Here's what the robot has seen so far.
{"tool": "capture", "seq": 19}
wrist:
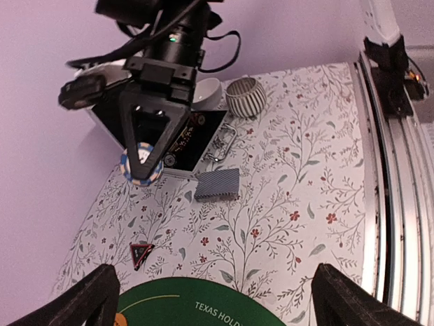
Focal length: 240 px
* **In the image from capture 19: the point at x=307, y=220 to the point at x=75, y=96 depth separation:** 6.4 inches
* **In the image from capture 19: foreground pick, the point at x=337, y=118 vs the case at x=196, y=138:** the point at x=337, y=118
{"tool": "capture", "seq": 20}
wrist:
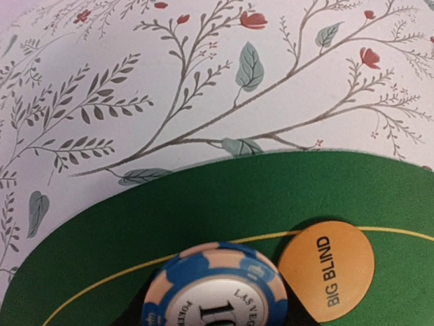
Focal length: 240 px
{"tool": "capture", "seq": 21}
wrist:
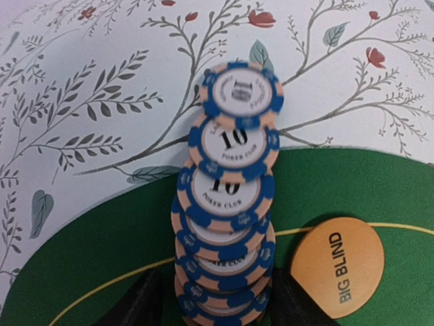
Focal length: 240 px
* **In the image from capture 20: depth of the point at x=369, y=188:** 3.9 inches
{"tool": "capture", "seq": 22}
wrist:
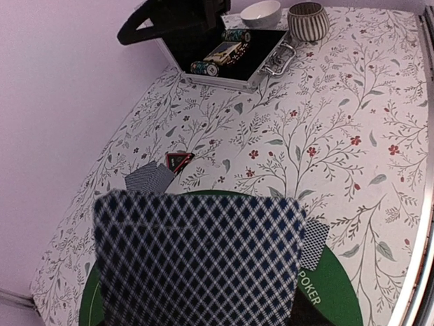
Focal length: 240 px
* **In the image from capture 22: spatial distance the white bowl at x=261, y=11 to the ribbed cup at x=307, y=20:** 7.0 inches
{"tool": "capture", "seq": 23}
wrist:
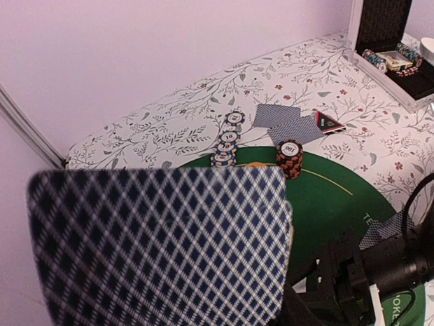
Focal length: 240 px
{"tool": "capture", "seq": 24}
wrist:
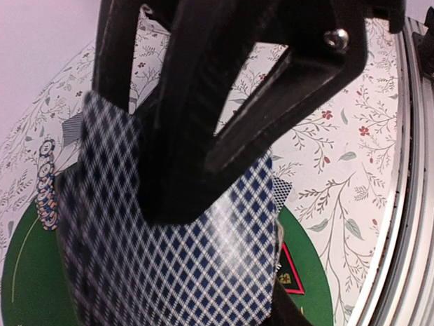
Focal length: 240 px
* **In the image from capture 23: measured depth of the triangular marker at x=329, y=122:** 15.7 inches
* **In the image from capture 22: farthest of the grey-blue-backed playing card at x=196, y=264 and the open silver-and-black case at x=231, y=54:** the open silver-and-black case
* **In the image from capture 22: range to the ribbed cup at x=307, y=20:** 17.1 inches
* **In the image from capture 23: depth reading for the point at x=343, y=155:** 14.0 inches
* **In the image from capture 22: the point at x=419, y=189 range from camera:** 9.6 inches
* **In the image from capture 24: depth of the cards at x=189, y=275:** 2.0 inches
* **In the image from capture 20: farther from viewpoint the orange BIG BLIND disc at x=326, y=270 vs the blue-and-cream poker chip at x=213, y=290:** the orange BIG BLIND disc
